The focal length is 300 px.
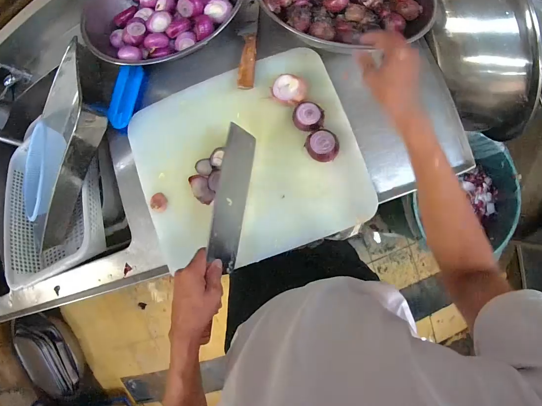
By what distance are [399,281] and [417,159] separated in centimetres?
124.3

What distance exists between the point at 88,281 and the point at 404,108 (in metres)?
0.69

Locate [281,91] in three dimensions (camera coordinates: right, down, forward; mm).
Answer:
(14, -188, 485)

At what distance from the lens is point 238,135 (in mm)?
449

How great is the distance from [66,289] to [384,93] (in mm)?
770

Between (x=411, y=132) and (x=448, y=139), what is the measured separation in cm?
26.5

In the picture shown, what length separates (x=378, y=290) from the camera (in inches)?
17.80

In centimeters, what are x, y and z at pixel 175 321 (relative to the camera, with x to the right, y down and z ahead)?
(-13.1, 15.7, 36.9)

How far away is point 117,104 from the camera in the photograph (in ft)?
1.68

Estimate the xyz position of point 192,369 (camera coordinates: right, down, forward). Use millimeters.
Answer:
(-109, 221, 353)

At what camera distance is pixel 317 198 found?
50.5cm

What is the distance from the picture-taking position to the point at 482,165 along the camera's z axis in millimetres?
934

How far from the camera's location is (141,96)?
0.53 meters

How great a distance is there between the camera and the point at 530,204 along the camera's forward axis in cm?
129.1

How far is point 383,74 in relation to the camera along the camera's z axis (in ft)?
1.09

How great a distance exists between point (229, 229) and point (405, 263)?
4.138 feet

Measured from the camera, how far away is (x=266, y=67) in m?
0.51
